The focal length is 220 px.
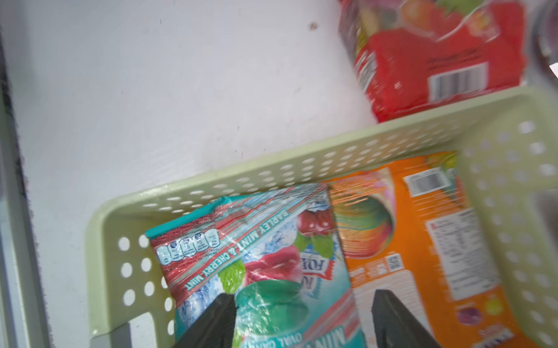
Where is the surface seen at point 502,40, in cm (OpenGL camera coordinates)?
(18.3, 10.3, -17.0)

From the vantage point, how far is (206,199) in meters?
0.157

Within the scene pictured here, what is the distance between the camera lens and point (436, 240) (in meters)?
0.174

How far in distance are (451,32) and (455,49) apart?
0.014 m

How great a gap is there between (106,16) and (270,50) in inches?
7.32

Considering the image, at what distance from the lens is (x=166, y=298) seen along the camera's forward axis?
0.152m

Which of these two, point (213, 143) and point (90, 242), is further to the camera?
point (213, 143)

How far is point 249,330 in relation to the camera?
0.456 ft

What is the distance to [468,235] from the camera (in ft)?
0.577

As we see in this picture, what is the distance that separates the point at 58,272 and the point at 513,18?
440mm

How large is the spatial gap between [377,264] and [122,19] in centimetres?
34.6

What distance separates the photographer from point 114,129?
22.1cm

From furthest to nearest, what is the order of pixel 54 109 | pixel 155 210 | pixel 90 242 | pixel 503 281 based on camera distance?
1. pixel 54 109
2. pixel 503 281
3. pixel 155 210
4. pixel 90 242

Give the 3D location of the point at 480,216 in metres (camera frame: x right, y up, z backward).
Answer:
(0.172, -0.034, -0.177)

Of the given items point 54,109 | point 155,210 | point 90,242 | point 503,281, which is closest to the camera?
point 90,242

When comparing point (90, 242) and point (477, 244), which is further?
point (477, 244)

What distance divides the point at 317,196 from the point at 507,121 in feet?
0.462

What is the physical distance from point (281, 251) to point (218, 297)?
70 mm

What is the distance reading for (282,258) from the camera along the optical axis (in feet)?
0.494

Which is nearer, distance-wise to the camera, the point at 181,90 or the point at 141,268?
the point at 141,268

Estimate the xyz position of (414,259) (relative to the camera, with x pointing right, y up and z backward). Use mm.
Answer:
(111, -65, -171)

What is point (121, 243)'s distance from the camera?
13.3 centimetres

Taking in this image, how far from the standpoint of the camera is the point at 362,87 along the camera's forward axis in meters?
0.211
